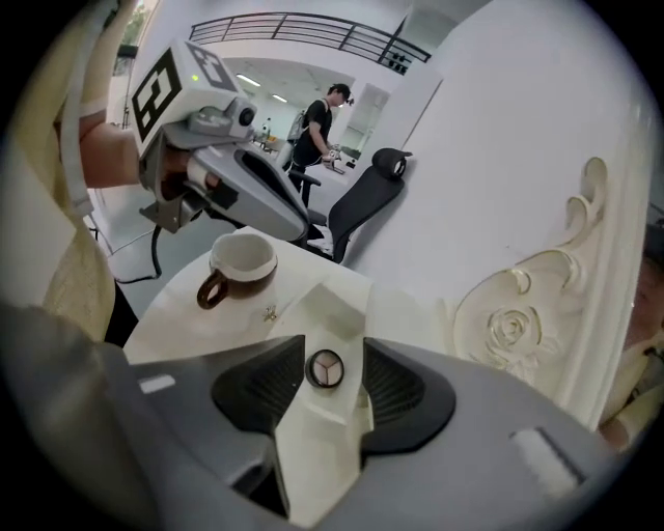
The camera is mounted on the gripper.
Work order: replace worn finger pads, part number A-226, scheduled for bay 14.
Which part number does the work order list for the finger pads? The work order lists part number A-226.
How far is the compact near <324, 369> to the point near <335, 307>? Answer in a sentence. It's about 86 millimeters.
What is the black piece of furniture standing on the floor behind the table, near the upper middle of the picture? It is an office chair with a headrest.
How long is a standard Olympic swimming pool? 50 metres
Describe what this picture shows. A fisheye view past the dark jaws of a gripper shows a white table with a few items on it, an ornate white frame to the right, another gripper device at the upper left, and a person standing in the bright room beyond.
